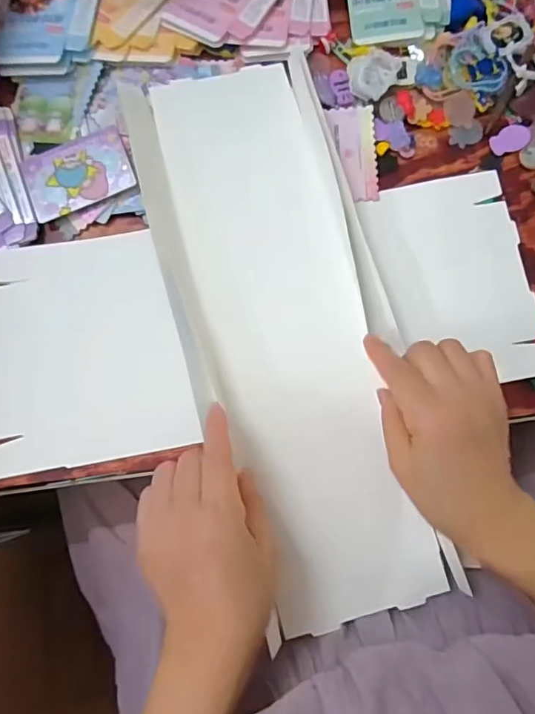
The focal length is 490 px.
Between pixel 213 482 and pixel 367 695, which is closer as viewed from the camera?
pixel 367 695

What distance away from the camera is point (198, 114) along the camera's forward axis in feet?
1.421

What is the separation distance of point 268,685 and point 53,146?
0.456 m

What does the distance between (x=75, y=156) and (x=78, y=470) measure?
0.264m

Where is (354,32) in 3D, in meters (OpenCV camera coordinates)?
(0.081, -0.299, 0.439)

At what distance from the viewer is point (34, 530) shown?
0.537 meters

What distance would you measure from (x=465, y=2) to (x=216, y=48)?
236 mm

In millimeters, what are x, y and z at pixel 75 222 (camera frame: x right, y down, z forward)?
(-163, -115, 430)

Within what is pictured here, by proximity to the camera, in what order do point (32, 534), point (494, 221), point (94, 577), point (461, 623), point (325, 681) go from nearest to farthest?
point (325, 681)
point (461, 623)
point (494, 221)
point (94, 577)
point (32, 534)

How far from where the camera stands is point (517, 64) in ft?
1.355

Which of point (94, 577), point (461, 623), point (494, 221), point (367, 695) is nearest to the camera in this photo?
point (367, 695)

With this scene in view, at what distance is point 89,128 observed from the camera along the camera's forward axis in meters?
0.437

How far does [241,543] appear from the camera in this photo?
0.294m

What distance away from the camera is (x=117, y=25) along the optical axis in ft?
1.467

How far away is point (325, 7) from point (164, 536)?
18.61 inches

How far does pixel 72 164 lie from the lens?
0.430 meters

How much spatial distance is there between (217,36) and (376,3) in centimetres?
15.1

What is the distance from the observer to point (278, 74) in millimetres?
441

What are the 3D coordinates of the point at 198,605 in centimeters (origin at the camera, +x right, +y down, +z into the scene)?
(-3.8, 14.0, 28.8)

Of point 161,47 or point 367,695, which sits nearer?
point 367,695

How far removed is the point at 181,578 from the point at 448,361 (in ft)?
0.695

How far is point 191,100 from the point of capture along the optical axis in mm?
436

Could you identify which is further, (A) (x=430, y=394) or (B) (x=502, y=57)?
(B) (x=502, y=57)
